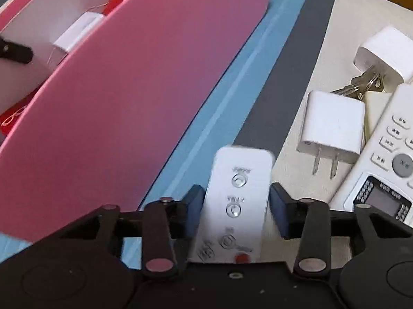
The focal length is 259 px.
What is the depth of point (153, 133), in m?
0.155
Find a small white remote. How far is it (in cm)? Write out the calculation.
Position in the image: (235, 196)
Edges: (203, 201), (266, 211)
Span in the image = √((266 - 203)² + (211 - 201)²) = 64 px
True span ≈ 3.2 cm
Depth = focal length · true span / span in the image = 259 · 3.2 / 64 = 13.0 cm
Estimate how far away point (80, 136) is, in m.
0.102
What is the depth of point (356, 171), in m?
0.143
